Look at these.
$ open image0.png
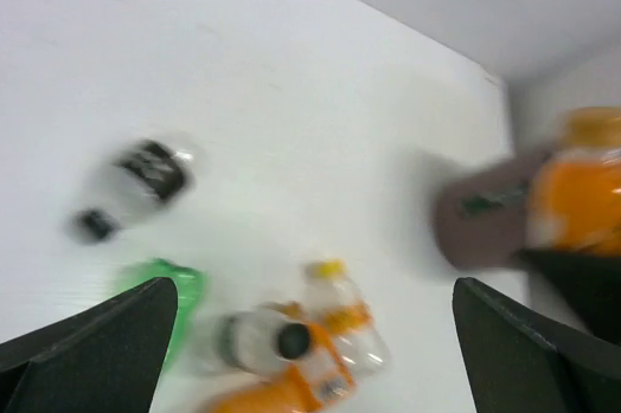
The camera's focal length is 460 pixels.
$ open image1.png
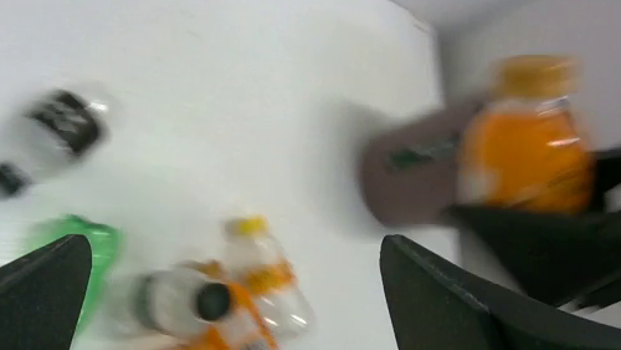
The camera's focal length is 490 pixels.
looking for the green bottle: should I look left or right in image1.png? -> Left
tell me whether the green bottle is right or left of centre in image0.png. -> Left
